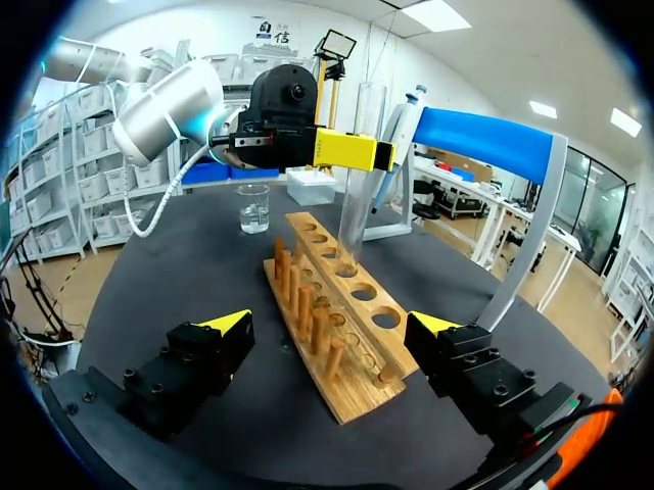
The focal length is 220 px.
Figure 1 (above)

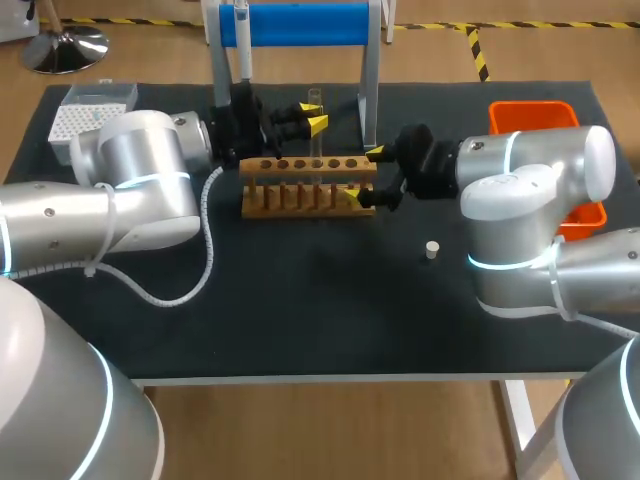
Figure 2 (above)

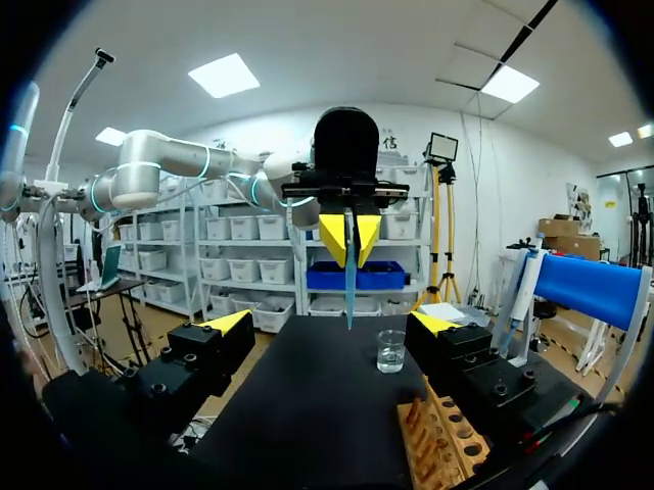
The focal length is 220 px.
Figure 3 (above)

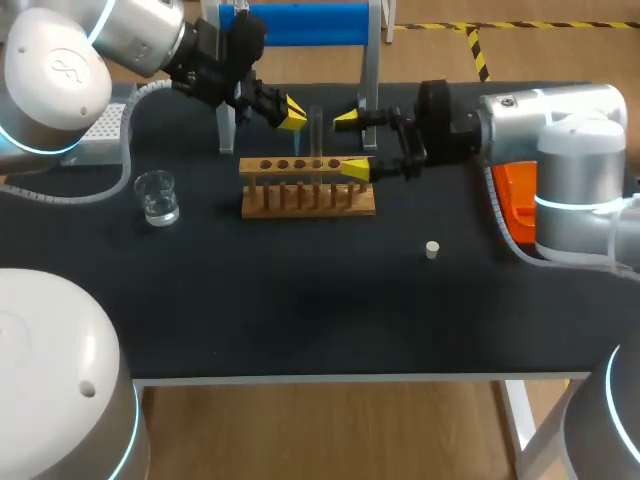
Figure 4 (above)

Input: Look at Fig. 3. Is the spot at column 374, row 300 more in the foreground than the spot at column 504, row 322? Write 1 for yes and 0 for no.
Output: 0
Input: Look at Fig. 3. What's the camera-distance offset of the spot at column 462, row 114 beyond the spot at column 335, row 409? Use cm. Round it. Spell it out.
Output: One hundred eighty-seven centimetres
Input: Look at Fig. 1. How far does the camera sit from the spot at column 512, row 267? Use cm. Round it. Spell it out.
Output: Seventeen centimetres
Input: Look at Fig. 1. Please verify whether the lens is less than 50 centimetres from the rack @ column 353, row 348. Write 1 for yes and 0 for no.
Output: 1
